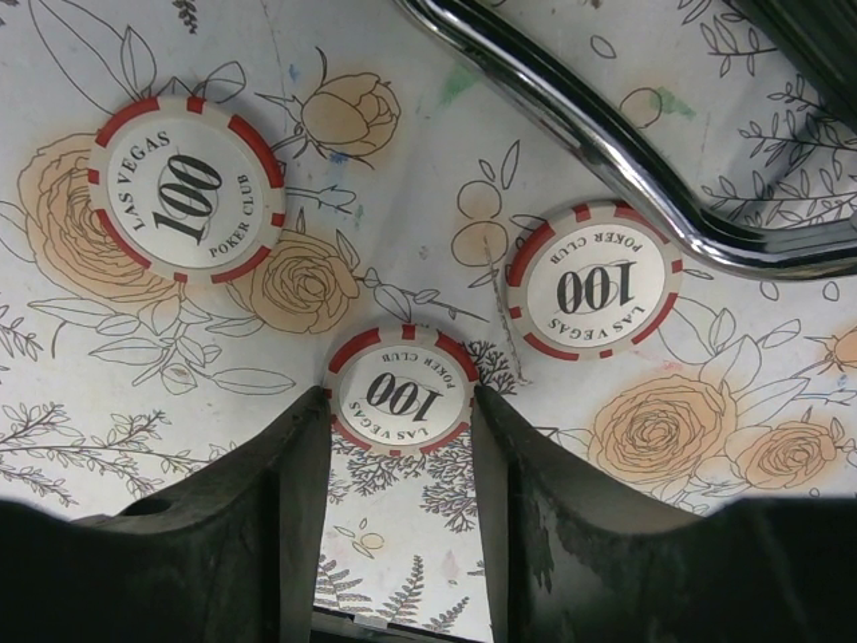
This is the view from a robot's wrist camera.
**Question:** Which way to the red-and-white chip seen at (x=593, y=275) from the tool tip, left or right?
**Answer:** Right.

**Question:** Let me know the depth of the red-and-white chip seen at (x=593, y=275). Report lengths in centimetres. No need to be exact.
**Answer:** 13 cm.

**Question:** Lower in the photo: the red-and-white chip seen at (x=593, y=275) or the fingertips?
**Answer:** The fingertips.

